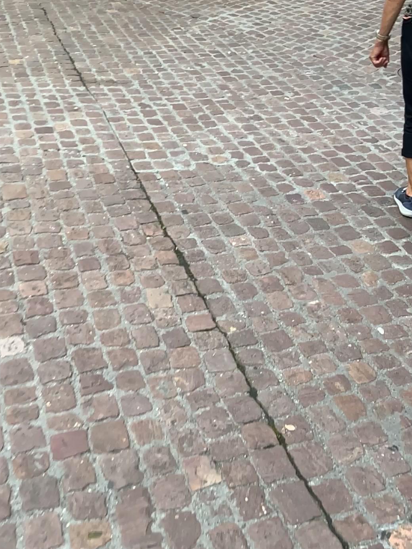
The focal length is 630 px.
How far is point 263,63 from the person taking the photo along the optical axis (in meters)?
4.50

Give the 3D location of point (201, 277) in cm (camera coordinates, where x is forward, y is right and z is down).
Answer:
(243, -2, 1)

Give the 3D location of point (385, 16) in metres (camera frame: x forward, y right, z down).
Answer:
(2.42, 0.71, -1.02)

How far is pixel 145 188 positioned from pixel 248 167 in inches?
22.8

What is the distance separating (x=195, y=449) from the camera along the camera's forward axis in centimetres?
178

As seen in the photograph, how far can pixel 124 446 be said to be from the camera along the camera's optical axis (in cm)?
177

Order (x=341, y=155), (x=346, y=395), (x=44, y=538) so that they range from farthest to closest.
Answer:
(x=341, y=155), (x=346, y=395), (x=44, y=538)

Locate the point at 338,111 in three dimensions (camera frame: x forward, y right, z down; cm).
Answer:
(386, 82, -102)

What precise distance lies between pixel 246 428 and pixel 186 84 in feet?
9.28

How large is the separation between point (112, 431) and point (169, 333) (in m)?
0.45

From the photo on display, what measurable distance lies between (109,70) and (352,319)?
2.75 metres

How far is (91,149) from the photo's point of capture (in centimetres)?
322

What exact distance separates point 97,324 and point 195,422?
52 cm

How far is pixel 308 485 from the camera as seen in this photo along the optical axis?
1.71 meters

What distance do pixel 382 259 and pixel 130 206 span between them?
112cm

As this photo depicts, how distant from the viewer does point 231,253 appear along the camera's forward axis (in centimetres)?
258

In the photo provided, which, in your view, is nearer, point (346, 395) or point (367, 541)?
point (367, 541)

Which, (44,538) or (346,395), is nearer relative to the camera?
(44,538)

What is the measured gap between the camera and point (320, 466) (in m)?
1.76

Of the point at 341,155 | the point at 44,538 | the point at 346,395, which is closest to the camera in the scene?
the point at 44,538

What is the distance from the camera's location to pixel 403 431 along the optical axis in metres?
1.87

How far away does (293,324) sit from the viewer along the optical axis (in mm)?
2242
